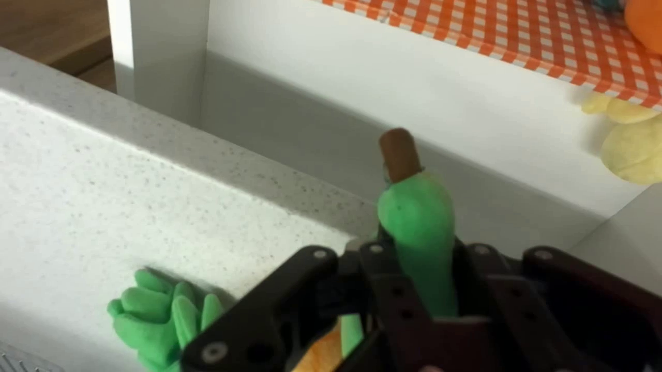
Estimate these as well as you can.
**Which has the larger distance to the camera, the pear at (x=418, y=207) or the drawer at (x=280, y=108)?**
The drawer.

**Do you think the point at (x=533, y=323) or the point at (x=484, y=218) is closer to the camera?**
The point at (x=533, y=323).

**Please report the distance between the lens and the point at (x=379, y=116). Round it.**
Around 0.31 m.

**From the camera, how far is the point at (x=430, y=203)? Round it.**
Around 0.14 m.

